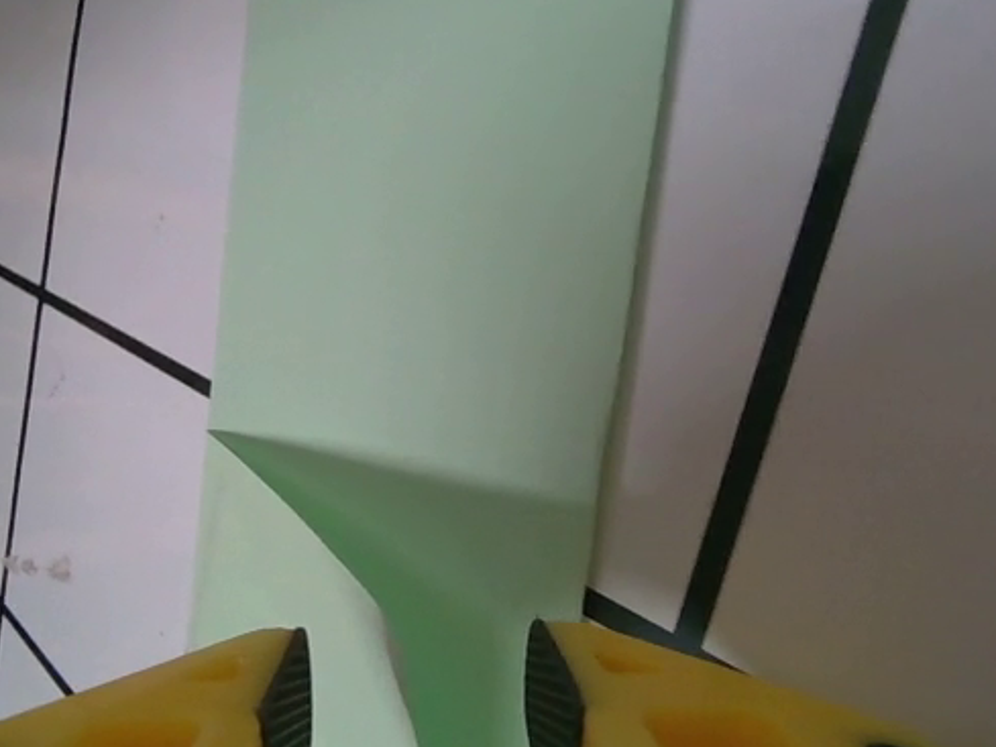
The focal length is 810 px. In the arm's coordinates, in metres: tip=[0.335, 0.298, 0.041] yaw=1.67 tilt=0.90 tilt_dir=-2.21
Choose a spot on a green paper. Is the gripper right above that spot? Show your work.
Green paper: pixel (455, 58)
Where the gripper would land: (557, 624)
Error right in the picture ≈ -0.012 m
Error up in the picture ≈ 0.087 m
Picture right, in the arm's axes = (cos(yaw), sin(yaw)) = (cos(1.67), sin(1.67)) = (-0.099, 0.995)
Picture up, in the arm's axes = (-sin(yaw), cos(yaw)) = (-0.995, -0.099)
Move = error right × picture right + error up × picture up = -0.012 × (-0.099, 0.995) + 0.087 × (-0.995, -0.099) = (-0.085, -0.021) m
Target = tip + move = (0.335, 0.298) + (-0.085, -0.021) = (0.250, 0.277) m
Distance to move = √((-0.085)² + (-0.021)²) = 0.088 m
Lined up (within 0.02 m)? 0.088 ≥ 0.02, so no
